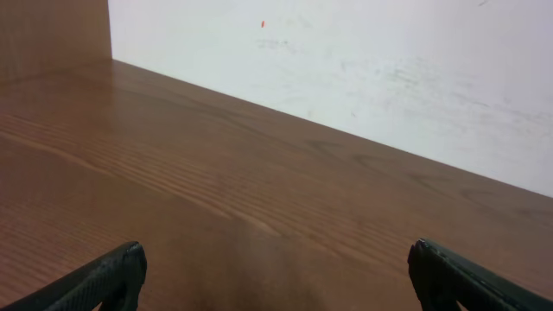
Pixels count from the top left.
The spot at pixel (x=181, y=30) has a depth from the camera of 60.9 centimetres.
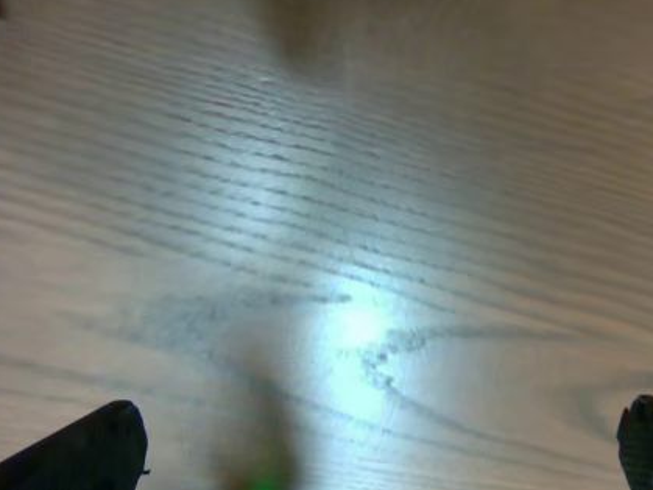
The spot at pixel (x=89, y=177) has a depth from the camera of 20.1 centimetres.
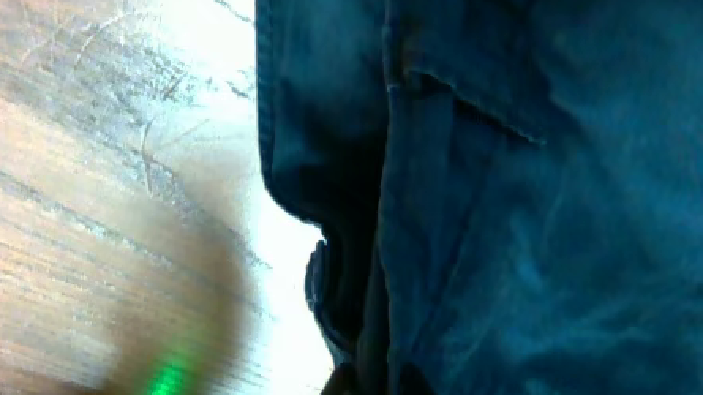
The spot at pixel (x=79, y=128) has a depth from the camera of 13.5 centimetres.
